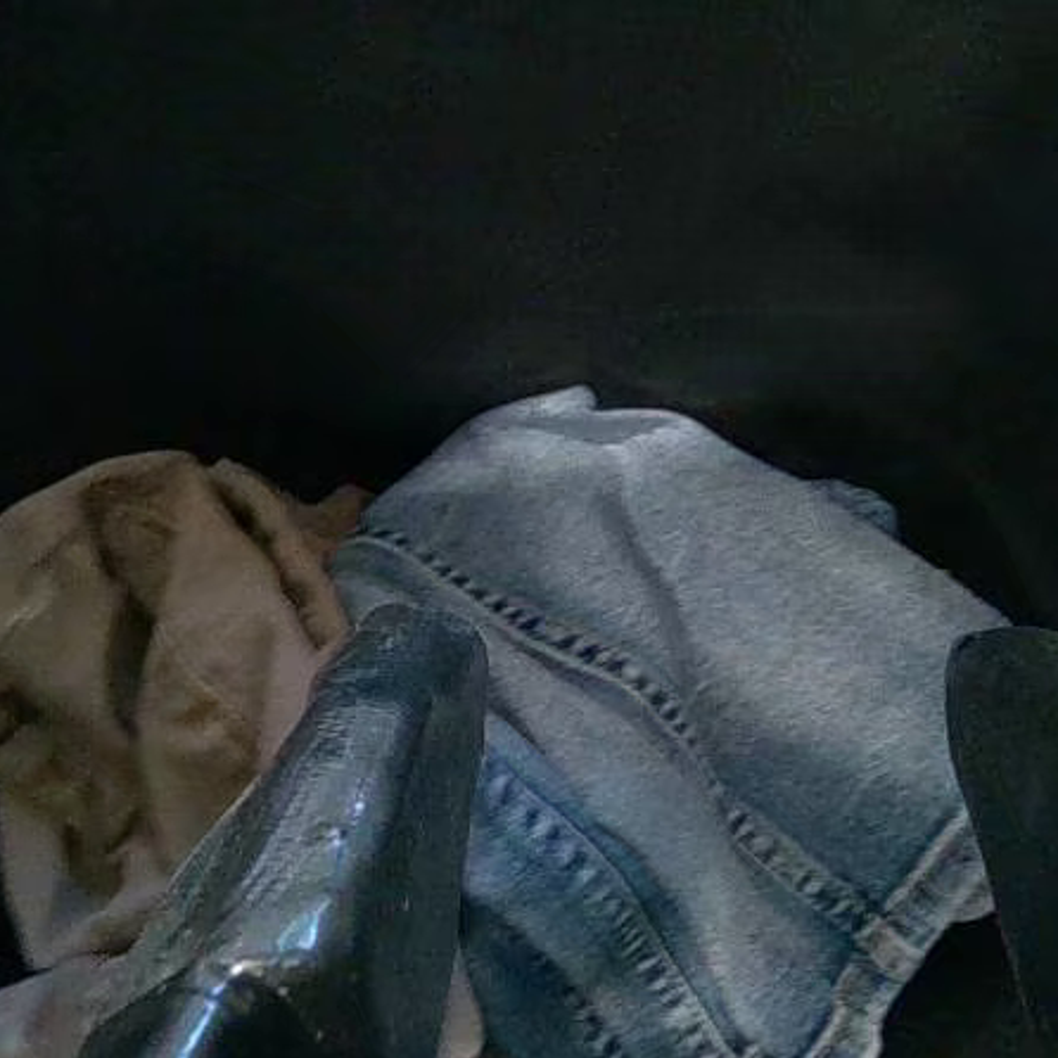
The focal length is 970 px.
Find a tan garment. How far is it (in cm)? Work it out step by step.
Position in the image: (138, 634)
Endpoints: (3, 870), (232, 463)
Size in the image = √((232 − 3)² + (870 − 463)²) = 467 px
Real size ≈ 10.3 cm
Distance from the camera = focal length × real size ÷ size in the image = 970 × 10.3 ÷ 467 = 21.4 cm
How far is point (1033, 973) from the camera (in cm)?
8.1
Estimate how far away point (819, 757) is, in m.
0.256
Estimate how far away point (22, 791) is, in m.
0.210
